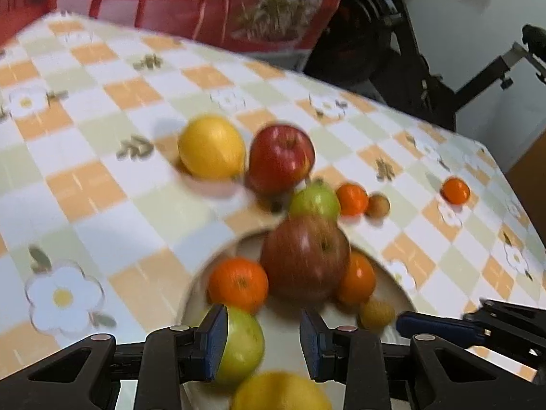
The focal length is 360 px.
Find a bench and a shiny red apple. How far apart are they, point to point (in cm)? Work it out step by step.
Bench: at (5, 191), depth ≈ 24.3 cm
Shiny red apple: at (280, 157), depth ≈ 30.0 cm
Offset in the image plane ≈ 23.2 cm
Depth offset = 30.0 − 24.3 = 5.7 cm
Straight-line distance = √(offset in the image plane² + depth offset²) = √(23.2² + 5.7²) = 23.9 cm
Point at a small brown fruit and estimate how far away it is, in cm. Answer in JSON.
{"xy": [377, 313], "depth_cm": 26.8}
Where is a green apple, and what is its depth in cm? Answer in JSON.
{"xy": [242, 347], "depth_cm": 19.5}
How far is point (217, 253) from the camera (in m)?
0.249
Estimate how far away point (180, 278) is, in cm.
25.9
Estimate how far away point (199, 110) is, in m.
0.388
